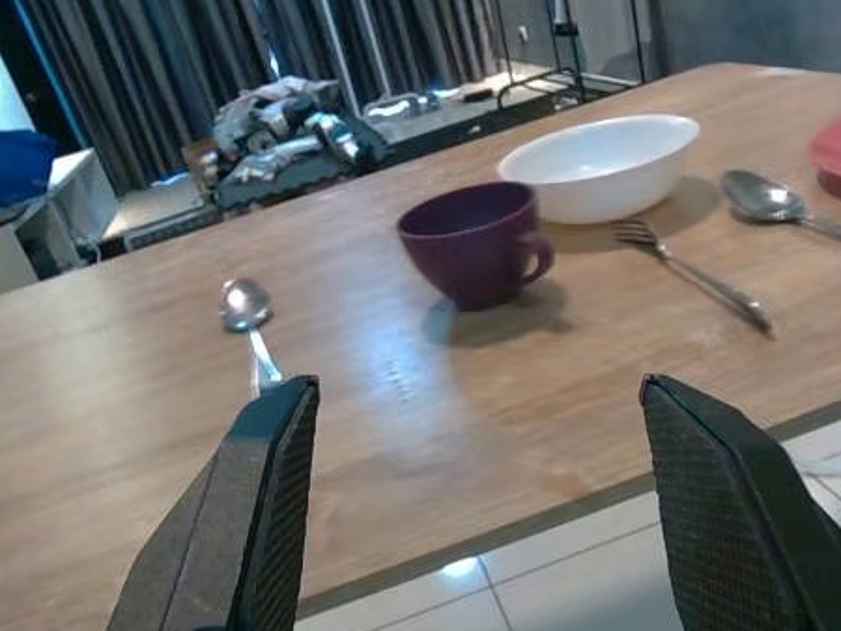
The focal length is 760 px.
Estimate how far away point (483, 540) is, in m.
0.30
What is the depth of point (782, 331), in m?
0.36
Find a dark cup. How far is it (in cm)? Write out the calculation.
Position in the image: (470, 238)
Opposite edges: (418, 267), (535, 228)
Apparent size = sqrt((535 - 418)^2 + (267 - 228)^2) = 123 px
Real size ≈ 7.6 cm
Depth = focal length * real size / apparent size = 760 * 7.6 / 123 = 47.0 cm
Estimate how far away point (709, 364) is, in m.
0.36
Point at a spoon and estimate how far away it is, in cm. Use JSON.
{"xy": [765, 200], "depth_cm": 49.5}
